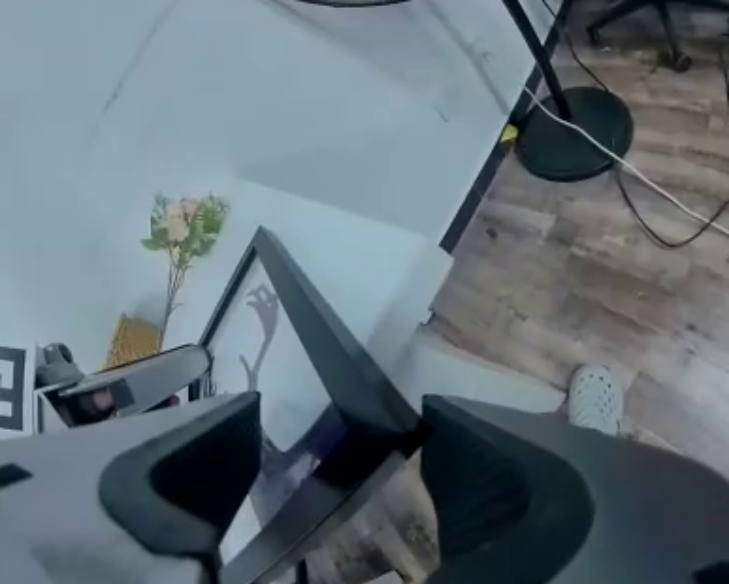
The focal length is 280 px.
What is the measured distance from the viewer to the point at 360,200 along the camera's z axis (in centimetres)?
72.5

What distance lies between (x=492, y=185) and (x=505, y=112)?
0.280 m

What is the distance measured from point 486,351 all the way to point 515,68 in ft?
3.292

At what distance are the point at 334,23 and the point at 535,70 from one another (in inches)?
35.29

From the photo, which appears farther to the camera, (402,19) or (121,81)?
(402,19)

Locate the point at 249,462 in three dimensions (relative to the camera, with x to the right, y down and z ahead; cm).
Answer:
(-3.7, 5.8, 8.5)

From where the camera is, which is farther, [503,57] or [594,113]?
[503,57]

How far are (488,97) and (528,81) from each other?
277mm

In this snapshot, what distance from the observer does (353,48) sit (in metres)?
0.523

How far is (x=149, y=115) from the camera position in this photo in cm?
39.9

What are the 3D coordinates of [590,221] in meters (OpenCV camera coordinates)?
(0.646, -0.179, 0.678)

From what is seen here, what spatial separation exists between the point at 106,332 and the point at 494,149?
1301 mm

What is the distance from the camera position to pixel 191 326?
0.353 m

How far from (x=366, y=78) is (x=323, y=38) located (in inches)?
5.61

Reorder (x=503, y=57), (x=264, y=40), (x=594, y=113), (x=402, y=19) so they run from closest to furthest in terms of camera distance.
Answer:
1. (x=264, y=40)
2. (x=402, y=19)
3. (x=594, y=113)
4. (x=503, y=57)

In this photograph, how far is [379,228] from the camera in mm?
130

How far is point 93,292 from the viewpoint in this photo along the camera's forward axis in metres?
0.484

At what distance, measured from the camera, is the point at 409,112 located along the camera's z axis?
2.215 feet

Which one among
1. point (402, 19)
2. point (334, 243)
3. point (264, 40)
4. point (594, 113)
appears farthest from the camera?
point (594, 113)

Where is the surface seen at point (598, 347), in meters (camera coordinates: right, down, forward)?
(0.574, 0.153, 0.602)

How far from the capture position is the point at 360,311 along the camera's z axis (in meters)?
0.124

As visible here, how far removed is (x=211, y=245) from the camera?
0.418m

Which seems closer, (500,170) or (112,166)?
(112,166)
